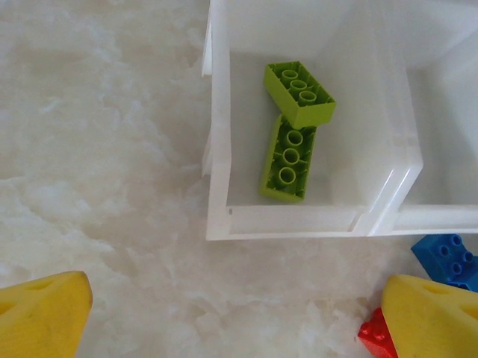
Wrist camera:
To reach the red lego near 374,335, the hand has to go right.
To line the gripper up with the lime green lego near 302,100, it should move 4.9 cm right and 3.0 cm up.
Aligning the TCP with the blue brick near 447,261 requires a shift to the right.
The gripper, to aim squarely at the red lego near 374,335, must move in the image down.
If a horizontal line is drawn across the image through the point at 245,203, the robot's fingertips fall below it.
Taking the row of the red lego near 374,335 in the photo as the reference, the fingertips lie above it.
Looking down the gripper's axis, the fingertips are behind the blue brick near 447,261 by 11.7 cm.
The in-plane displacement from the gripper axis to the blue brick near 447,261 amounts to 17.3 cm right and 9.1 cm down.
